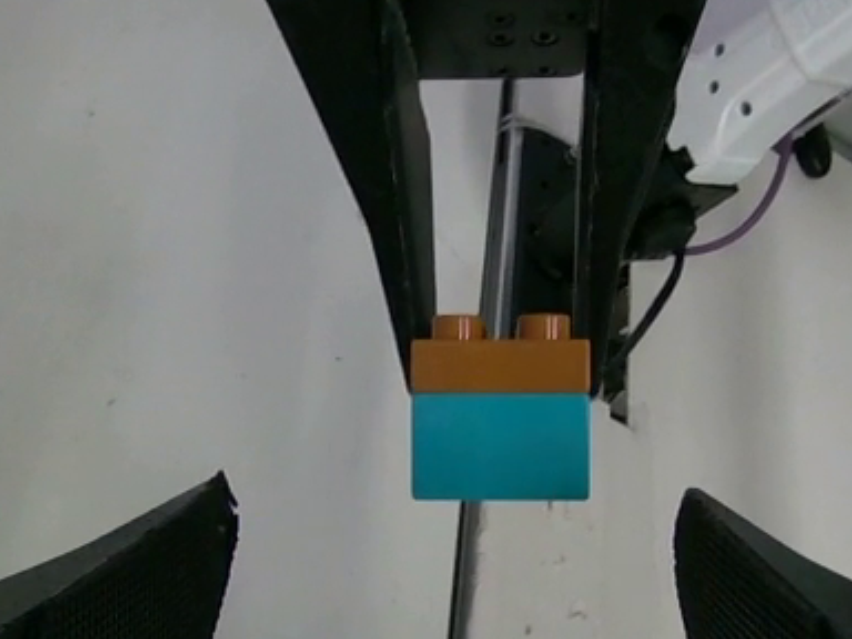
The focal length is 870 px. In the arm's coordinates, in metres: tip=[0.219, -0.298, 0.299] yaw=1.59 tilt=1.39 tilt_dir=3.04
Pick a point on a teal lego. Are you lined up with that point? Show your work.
Teal lego: at (482, 447)
Going straight down, the gripper lands at: (439, 506)
Gap right in the image ≈ 0.004 m
Gap up in the image ≈ 0.010 m
Image right, in the arm's axes = (cos(yaw), sin(yaw)) = (cos(1.59), sin(1.59)) = (-0.019, 1.000)
Image up, in the arm's axes = (-sin(yaw), cos(yaw)) = (-1.000, -0.019)
Move = gap right * image right + gap up * image up = 0.004 * (-0.019, 1.000) + 0.010 * (-1.000, -0.019) = (-0.010, 0.004) m
Target = tip + move = (0.219, -0.298) + (-0.010, 0.004) = (0.209, -0.294) m
Length of the move = sqrt((-0.010)^2 + 0.004^2) = 0.011 m
Lined up (within 0.02 m)? 0.011 < 0.02, so yes
